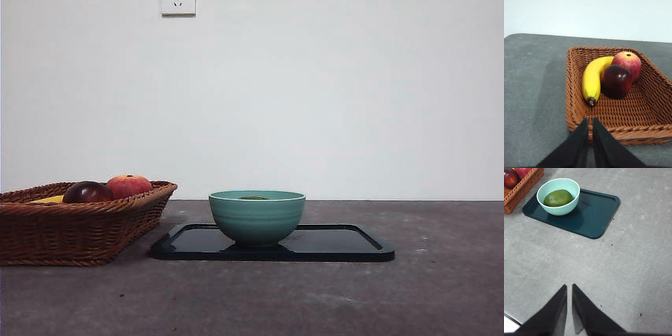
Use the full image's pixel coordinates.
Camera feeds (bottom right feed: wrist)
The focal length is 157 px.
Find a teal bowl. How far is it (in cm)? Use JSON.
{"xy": [561, 210], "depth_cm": 41.6}
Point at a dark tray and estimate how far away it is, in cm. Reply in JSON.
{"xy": [594, 213], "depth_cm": 44.4}
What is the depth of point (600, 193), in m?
0.48
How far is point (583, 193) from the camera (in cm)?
49.7
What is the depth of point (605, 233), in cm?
40.8
